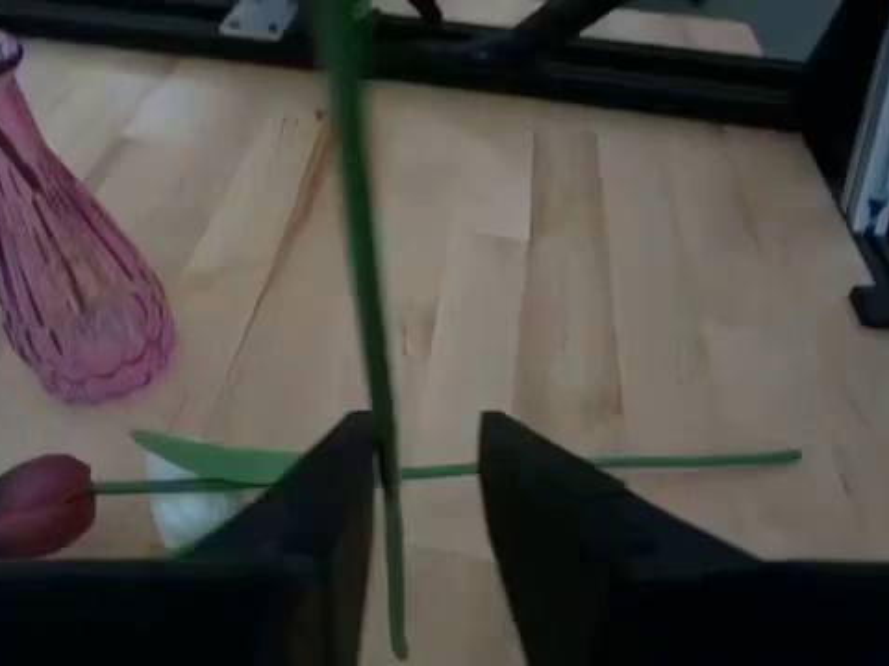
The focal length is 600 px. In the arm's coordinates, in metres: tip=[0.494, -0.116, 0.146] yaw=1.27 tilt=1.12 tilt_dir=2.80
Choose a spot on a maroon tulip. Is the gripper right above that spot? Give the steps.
Maroon tulip: at (25, 507)
Going straight down, the gripper lands at: (380, 664)
Gap right in the image ≈ -0.124 m
Gap up in the image ≈ 0.037 m
Image right, in the arm's axes = (cos(yaw), sin(yaw)) = (cos(1.27), sin(1.27)) = (0.296, 0.955)
Image up, in the arm's axes = (-sin(yaw), cos(yaw)) = (-0.955, 0.296)
Move = gap right * image right + gap up * image up = -0.124 * (0.296, 0.955) + 0.037 * (-0.955, 0.296) = (-0.072, -0.107) m
New position = tip + move = (0.494, -0.116) + (-0.072, -0.107) = (0.422, -0.223) m
Length of the move = sqrt((-0.072)^2 + (-0.107)^2) = 0.129 m
Lined up (within 0.02 m)? 0.129 >= 0.02, so no
